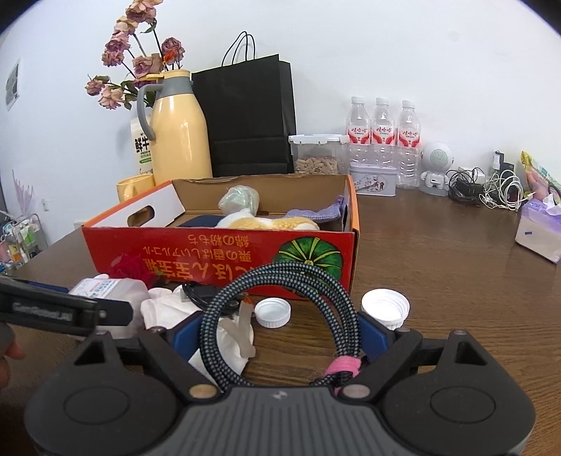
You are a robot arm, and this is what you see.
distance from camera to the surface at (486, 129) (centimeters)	46.9
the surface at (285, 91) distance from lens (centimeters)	51.3
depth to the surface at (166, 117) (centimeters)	45.1
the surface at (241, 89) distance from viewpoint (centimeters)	52.0
